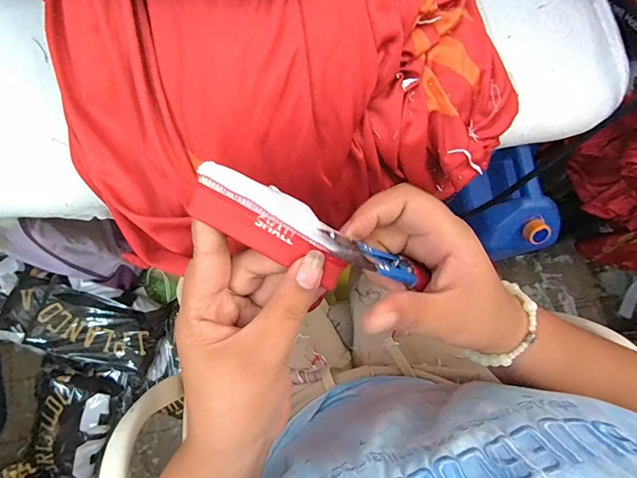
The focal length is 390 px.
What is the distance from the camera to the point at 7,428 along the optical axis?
920 millimetres

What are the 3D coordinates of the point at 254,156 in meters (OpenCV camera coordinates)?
(-0.044, -0.056, 0.264)

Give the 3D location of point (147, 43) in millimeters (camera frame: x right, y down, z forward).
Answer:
(-108, -123, 240)

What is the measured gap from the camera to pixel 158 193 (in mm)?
288

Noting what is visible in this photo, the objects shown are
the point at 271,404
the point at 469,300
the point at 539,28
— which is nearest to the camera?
the point at 271,404

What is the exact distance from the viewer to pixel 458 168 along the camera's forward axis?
13.14 inches

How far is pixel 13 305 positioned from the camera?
0.877 metres

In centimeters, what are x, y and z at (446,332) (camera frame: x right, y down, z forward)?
(6.8, 5.0, 21.9)

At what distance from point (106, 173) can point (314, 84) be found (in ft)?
0.515

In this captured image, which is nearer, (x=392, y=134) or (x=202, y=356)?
(x=202, y=356)

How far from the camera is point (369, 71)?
267 mm

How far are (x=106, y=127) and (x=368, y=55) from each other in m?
0.190

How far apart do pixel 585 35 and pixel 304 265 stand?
13.53 inches

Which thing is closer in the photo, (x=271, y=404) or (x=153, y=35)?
(x=271, y=404)

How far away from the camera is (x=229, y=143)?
0.838ft

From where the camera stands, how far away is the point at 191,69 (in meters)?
0.237

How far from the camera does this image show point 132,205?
0.271m

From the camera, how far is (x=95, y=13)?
235 millimetres

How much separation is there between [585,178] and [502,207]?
17.3 cm

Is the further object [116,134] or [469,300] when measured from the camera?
[116,134]

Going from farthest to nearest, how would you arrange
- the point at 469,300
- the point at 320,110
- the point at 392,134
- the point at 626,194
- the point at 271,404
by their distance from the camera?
the point at 626,194 > the point at 392,134 > the point at 320,110 > the point at 469,300 > the point at 271,404

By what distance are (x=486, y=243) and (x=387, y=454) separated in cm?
62.0

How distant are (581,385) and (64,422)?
3.354 ft
